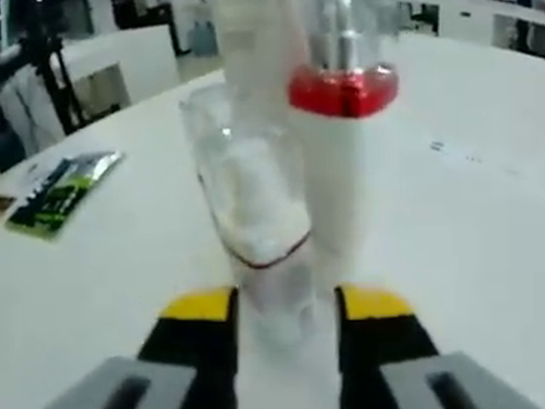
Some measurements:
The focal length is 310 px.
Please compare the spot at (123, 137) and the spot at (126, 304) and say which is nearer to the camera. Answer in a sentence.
Of the spot at (123, 137) and the spot at (126, 304), the one in front from the camera's view is the spot at (126, 304).

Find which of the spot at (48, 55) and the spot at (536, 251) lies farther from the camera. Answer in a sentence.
When the spot at (48, 55) and the spot at (536, 251) are compared by camera distance, the farther is the spot at (48, 55).

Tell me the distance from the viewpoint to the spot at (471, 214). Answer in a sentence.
From the lens, the spot at (471, 214) is about 21.8 centimeters away.

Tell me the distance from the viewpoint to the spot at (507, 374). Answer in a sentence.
Looking through the camera, the spot at (507, 374) is about 11.8 centimeters away.

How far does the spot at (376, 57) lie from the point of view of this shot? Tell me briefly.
The spot at (376, 57) is at a depth of 9.8 centimeters.

